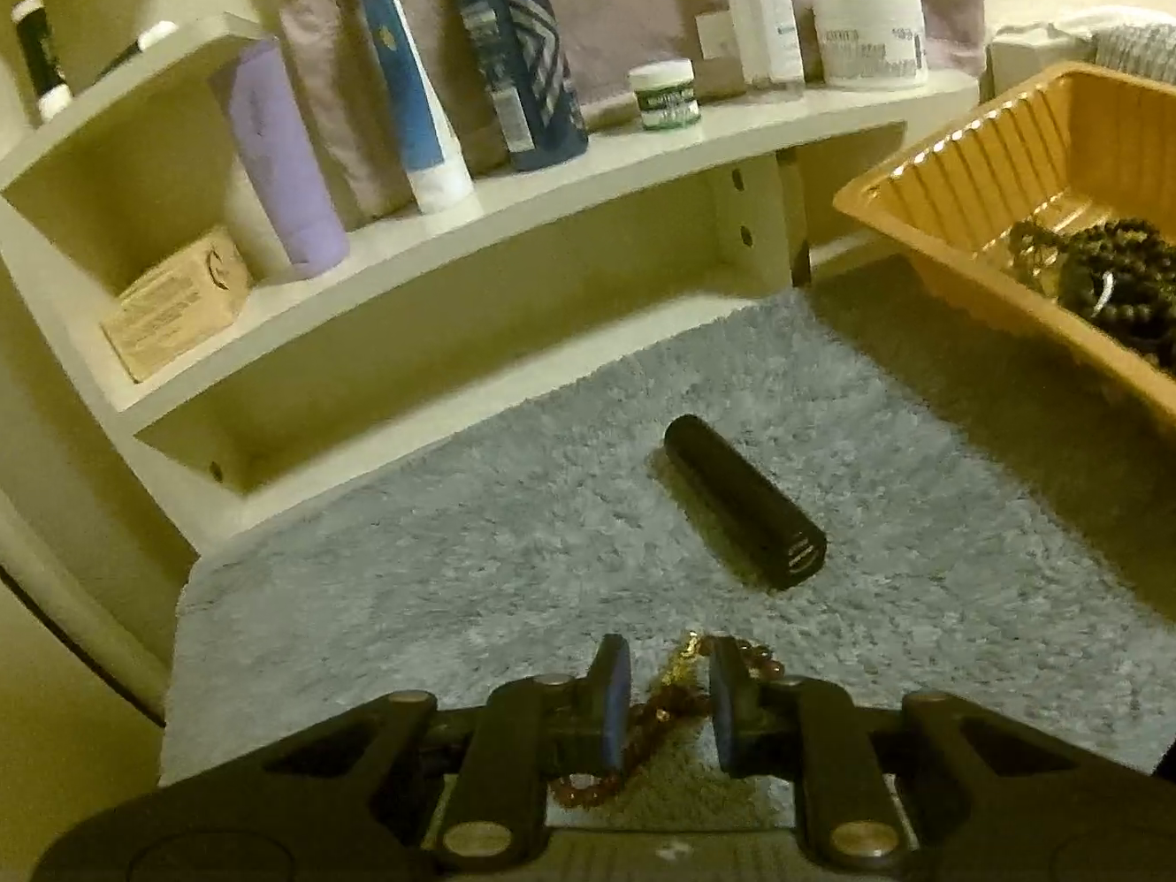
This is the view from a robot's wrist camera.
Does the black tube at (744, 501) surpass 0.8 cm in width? yes
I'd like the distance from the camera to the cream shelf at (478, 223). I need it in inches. 9.6
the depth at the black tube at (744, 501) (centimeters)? 21.1
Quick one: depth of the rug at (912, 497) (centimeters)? 21.5
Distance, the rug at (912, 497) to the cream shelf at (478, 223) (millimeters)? 197
